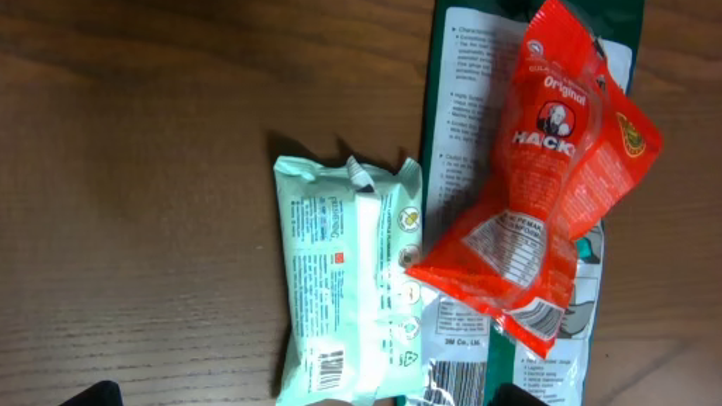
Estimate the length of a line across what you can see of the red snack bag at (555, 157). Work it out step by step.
Actual size ≈ 14.7 cm
Endpoints: (473, 308), (606, 67)
Size in pixels = √((606 − 473)² + (308 − 67)²) = 275 px
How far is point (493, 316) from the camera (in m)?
0.243
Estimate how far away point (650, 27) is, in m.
0.297
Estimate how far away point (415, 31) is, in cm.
25.0
